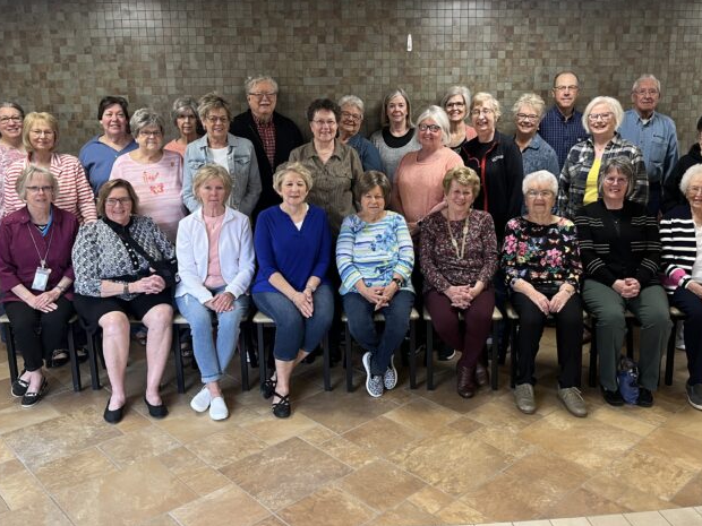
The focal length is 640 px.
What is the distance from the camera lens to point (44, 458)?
3.05m

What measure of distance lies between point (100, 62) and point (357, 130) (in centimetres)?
199

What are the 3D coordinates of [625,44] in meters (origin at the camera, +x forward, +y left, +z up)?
(4.73, -2.08, 1.65)

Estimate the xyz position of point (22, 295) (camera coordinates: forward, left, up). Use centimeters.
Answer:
(355, 179, -18)

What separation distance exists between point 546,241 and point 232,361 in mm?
2154

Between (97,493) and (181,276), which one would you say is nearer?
(97,493)

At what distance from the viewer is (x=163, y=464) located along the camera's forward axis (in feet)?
9.73

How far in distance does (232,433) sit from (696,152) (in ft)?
10.2

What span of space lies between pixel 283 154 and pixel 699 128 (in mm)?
2587

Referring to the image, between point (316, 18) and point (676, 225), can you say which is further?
point (316, 18)

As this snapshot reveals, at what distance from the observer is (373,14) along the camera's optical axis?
4575mm

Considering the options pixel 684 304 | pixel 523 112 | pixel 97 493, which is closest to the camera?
pixel 97 493

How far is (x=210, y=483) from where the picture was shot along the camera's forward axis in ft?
9.19

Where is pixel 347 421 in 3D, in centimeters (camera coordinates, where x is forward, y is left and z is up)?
(335, 2, -82)

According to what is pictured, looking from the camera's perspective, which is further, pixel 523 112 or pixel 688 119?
pixel 688 119

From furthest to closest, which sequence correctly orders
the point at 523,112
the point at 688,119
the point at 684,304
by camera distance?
the point at 688,119 > the point at 523,112 > the point at 684,304

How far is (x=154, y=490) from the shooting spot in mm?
2759

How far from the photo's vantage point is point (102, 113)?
13.3 ft

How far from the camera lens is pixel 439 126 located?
3.77 metres

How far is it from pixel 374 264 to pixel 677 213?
5.69ft

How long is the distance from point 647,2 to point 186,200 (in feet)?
12.1

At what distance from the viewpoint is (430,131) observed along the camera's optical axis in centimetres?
376

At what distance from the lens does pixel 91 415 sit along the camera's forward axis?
348 cm
